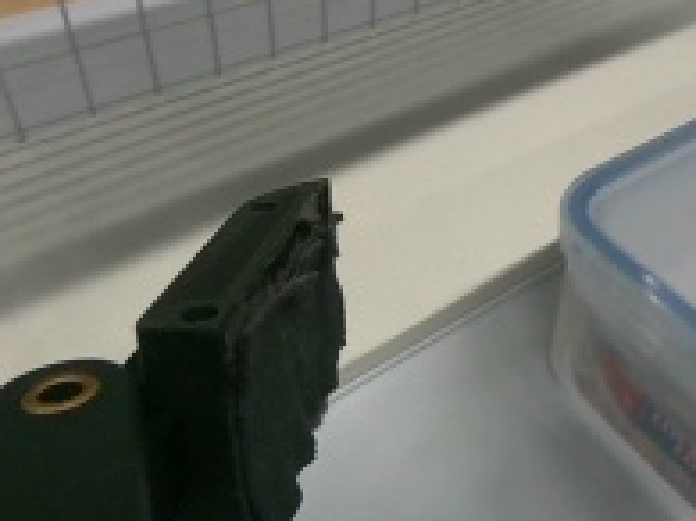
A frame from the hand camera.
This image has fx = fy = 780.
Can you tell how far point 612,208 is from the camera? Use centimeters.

19.1 cm

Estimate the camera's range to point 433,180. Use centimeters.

28.3 cm

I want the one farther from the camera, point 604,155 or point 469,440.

point 604,155

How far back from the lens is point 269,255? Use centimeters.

8.6 cm

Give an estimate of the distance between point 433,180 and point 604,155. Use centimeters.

7.0 cm

